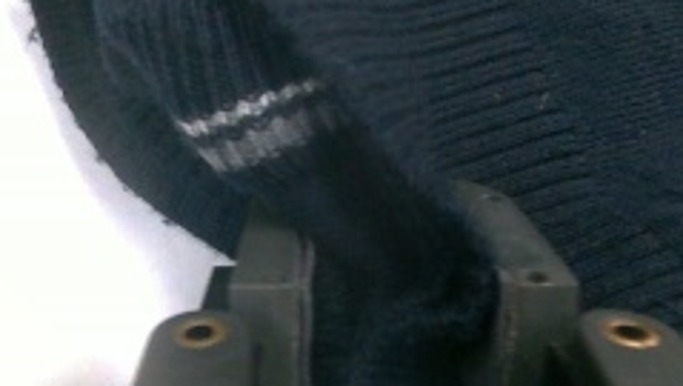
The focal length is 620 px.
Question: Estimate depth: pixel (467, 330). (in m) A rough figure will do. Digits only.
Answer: 0.08

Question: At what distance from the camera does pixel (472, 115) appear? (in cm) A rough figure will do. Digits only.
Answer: 10

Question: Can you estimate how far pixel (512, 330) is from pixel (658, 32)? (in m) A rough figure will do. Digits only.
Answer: 0.12

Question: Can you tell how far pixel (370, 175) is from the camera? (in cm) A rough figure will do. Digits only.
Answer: 9

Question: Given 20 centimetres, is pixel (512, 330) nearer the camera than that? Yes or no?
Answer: yes

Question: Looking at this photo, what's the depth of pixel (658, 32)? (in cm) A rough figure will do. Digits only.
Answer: 16

